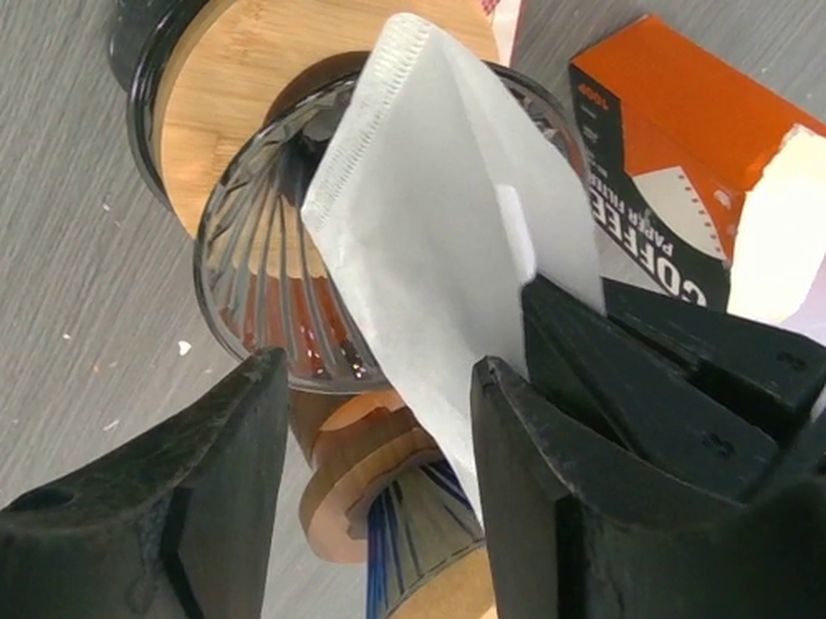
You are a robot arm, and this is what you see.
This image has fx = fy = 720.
Does the orange box @ x=714, y=159 surpass 0.38 metres in width?
No
Depth to the orange box @ x=714, y=159, please. Tell me briefly.
Maybe 0.323 metres.
